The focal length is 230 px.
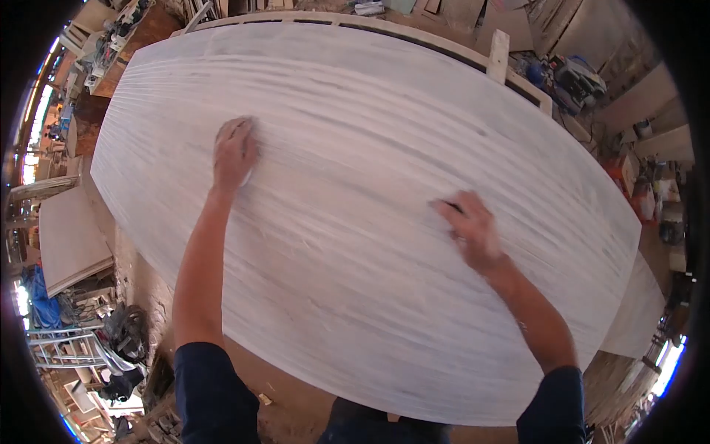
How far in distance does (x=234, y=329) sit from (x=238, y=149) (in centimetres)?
37.5

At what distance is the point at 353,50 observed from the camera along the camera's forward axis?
1.140 feet

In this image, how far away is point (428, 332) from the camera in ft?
1.17

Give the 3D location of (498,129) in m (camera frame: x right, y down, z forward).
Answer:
(0.255, -0.166, 0.322)

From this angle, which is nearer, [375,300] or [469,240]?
[469,240]

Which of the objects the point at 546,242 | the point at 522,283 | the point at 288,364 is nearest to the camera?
the point at 522,283

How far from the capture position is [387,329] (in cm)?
36.8

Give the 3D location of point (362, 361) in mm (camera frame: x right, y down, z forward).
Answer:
(15, 265, 379)

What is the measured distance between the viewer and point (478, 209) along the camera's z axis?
276 millimetres

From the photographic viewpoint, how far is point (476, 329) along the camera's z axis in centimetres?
34.3

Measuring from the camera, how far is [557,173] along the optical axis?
11.84 inches

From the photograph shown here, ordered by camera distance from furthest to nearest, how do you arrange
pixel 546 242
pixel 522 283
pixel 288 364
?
pixel 288 364
pixel 546 242
pixel 522 283

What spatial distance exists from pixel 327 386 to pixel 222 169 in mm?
477

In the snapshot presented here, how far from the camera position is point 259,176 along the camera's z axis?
38.1cm

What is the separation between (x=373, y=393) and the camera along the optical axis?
1.252ft

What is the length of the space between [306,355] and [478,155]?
0.49 m

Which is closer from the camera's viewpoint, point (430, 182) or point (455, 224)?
point (455, 224)

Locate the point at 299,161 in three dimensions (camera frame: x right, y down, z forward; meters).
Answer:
(-0.094, -0.104, 0.368)

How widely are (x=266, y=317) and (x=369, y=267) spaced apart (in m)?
0.23

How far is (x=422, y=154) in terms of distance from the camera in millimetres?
344

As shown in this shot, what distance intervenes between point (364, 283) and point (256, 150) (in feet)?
1.00

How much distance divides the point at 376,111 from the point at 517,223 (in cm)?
31.1
